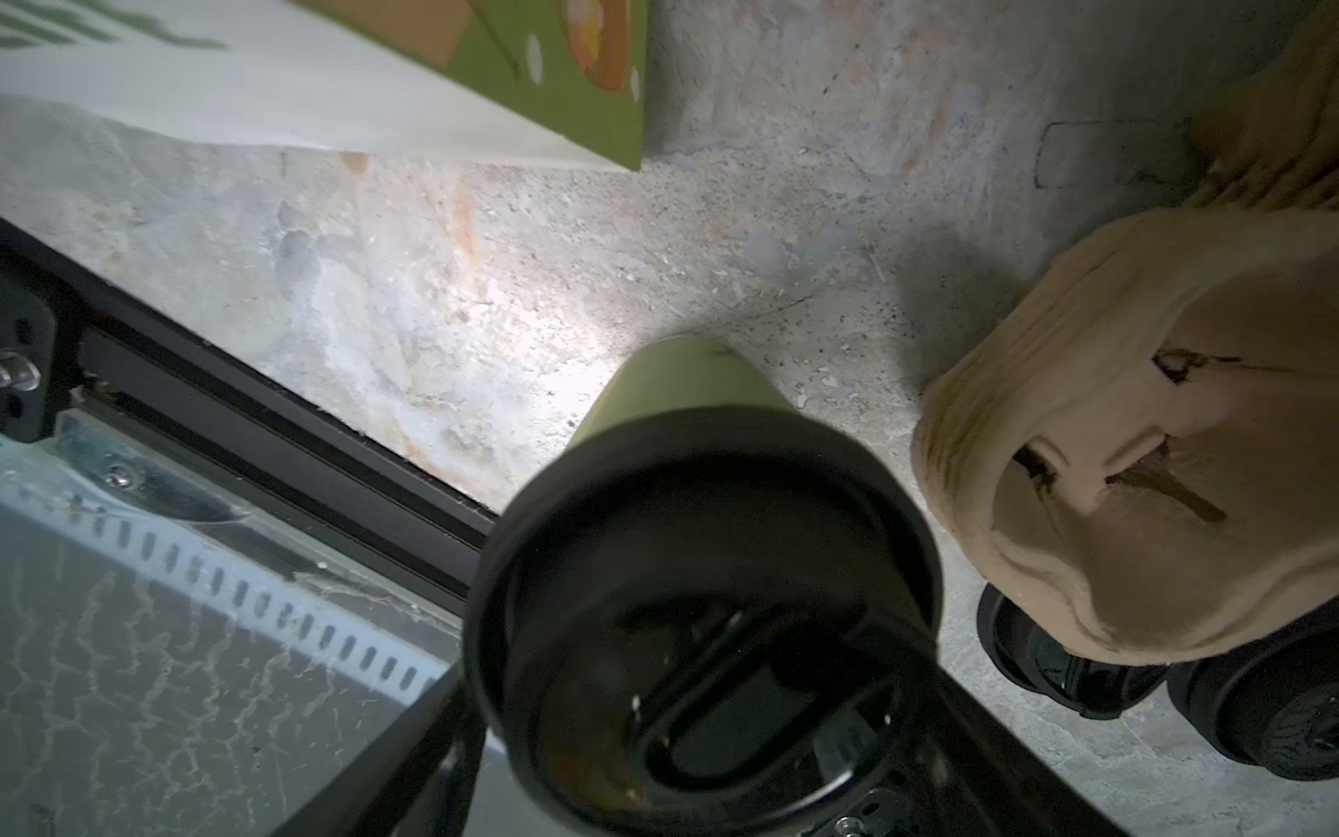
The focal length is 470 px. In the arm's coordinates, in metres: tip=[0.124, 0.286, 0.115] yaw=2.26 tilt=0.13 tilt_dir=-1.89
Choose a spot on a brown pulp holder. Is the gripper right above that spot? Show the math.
Brown pulp holder: at (1123, 471)
Going straight down, the gripper lands at: (700, 442)
Error right in the image: about 0.146 m
Error up in the image: about 0.006 m, ignoring height (the point only appears below the landing spot because of the viewpoint)
Image right, in the arm's axes = (cos(yaw), sin(yaw)) = (cos(2.26), sin(2.26)) = (-0.636, 0.772)
Image up, in the arm's axes = (-sin(yaw), cos(yaw)) = (-0.772, -0.636)
Move = error right * image right + error up * image up = 0.146 * (-0.636, 0.772) + 0.006 * (-0.772, -0.636) = (-0.097, 0.109) m
New position = tip + move = (0.124, 0.286) + (-0.097, 0.109) = (0.027, 0.395) m
Distance to move = sqrt((-0.097)^2 + 0.109^2) = 0.146 m
Lined up (within 0.02 m)? 0.146 >= 0.02, so no
